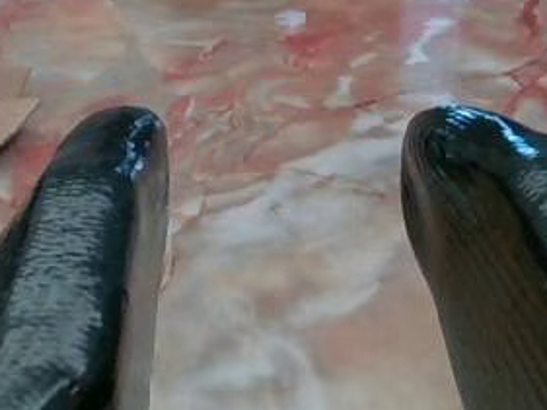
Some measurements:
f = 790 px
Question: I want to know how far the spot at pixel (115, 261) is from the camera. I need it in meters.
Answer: Looks like 0.063 meters.

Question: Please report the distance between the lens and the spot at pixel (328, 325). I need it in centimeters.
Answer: Depth: 24.4 centimeters.

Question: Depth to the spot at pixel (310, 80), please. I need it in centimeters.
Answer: 40.3 centimeters.

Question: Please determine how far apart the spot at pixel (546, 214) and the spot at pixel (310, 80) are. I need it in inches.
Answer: Roughly 13.4 inches in a straight line.

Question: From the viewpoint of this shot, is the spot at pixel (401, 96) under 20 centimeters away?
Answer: No.

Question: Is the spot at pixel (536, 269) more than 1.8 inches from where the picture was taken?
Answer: Yes.

